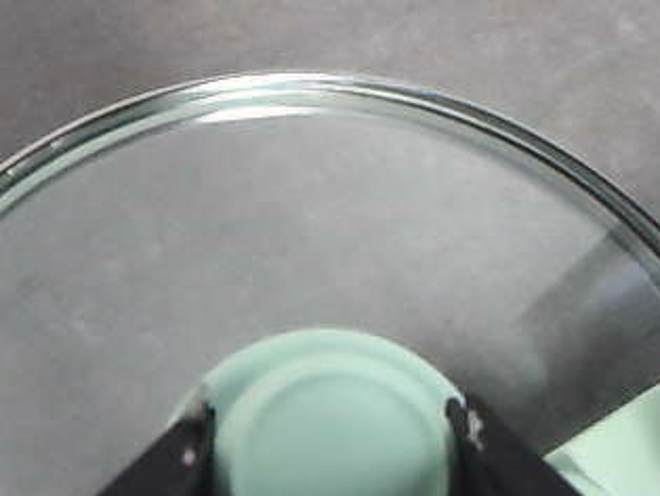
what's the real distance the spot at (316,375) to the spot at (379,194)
The distance is about 0.314 m.
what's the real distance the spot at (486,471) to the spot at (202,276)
The distance is about 0.317 m.
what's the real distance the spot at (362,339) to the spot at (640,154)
The distance is about 0.371 m.
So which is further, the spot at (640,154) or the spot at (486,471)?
The spot at (640,154).
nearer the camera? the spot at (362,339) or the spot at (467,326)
The spot at (362,339) is closer.
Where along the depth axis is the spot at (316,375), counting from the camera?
Maybe 0.110 m.
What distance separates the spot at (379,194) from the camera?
0.421 m or so.
